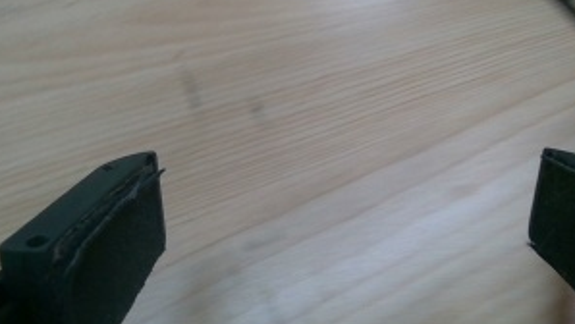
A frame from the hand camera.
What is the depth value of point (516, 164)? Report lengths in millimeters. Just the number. 149
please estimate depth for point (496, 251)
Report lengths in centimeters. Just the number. 13
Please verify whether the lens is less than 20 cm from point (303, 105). Yes.
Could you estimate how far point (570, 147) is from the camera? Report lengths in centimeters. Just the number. 15
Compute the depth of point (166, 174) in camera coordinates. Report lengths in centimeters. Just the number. 15
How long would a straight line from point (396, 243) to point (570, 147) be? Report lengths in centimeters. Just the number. 8
